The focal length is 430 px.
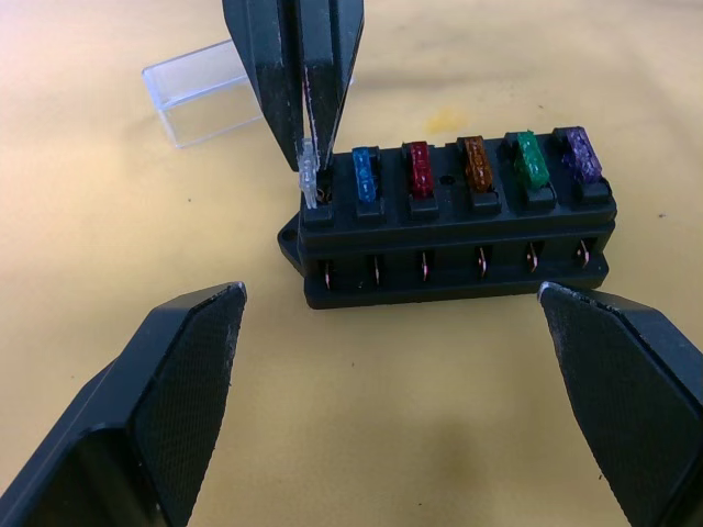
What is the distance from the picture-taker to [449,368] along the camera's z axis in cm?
13.1

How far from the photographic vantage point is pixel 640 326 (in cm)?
7.0

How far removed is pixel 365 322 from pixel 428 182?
0.162ft

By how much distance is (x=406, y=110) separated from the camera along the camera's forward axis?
0.200 meters

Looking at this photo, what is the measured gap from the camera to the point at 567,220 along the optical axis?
0.436 feet

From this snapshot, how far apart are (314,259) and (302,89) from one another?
0.164ft

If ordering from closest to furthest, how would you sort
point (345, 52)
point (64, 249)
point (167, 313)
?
point (167, 313) < point (345, 52) < point (64, 249)

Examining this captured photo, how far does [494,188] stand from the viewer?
0.138 meters

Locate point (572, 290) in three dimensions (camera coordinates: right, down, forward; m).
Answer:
(0.046, 0.006, 0.090)

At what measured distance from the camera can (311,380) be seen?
0.130 m

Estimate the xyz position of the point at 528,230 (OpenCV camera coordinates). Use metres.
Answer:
(0.055, -0.010, 0.136)

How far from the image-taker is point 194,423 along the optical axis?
0.073 m

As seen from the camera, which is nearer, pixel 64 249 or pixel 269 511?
pixel 269 511

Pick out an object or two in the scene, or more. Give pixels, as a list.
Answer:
- clear cover (209, 92)
- pale clear fuse (310, 175)

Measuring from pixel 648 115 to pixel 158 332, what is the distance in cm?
21.1

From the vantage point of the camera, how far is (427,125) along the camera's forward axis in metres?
0.193

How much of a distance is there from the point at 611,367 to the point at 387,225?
7.2 cm

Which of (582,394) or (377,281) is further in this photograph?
(377,281)
